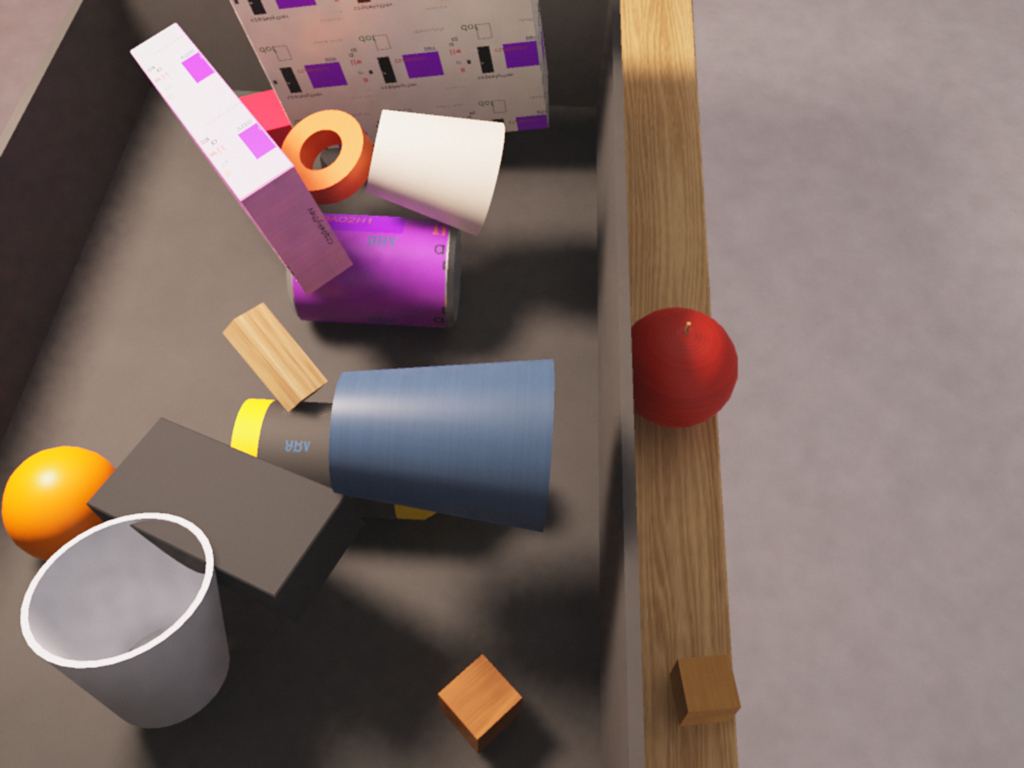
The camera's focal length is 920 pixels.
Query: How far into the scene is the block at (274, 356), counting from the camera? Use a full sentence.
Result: The block at (274, 356) is at a depth of 53 centimetres.
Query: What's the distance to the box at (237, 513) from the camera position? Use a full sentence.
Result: From the viewpoint of this photo, the box at (237, 513) is 46 centimetres away.
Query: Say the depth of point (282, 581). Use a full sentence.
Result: In camera coordinates, point (282, 581) has a depth of 44 centimetres.
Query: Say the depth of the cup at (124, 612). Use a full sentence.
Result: From the lens, the cup at (124, 612) is about 49 centimetres away.
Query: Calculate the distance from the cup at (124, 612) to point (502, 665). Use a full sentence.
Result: The straight-line distance between the cup at (124, 612) and point (502, 665) is 21 centimetres.
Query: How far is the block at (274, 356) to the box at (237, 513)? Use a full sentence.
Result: The real-world distance between the block at (274, 356) and the box at (237, 513) is approximately 10 centimetres.
